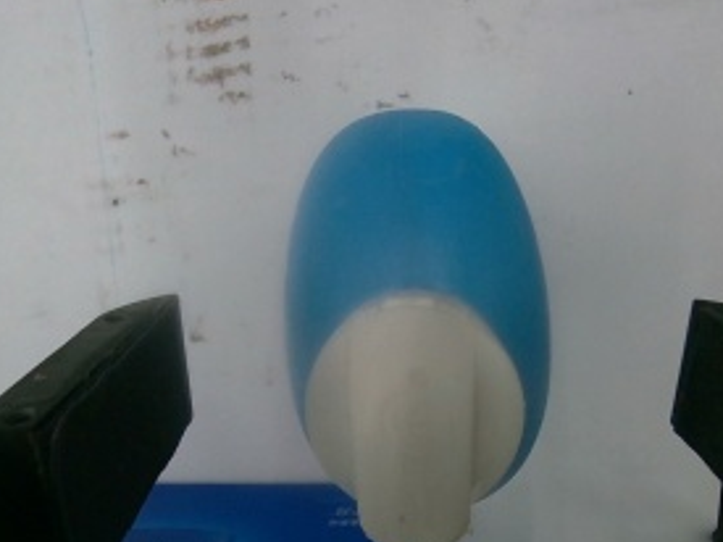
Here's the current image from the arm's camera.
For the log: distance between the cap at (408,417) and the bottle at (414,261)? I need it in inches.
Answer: 1.2 inches
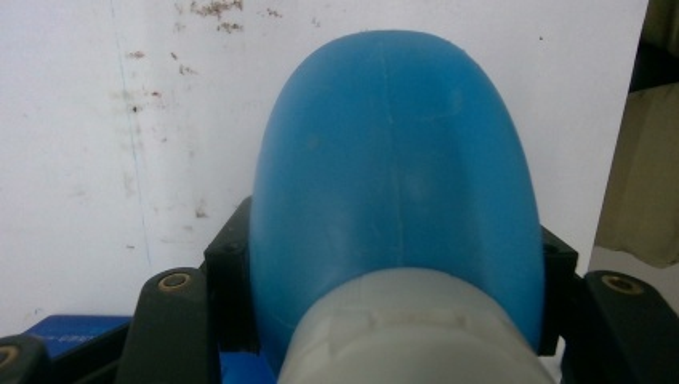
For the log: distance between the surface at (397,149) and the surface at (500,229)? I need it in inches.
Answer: 1.0 inches
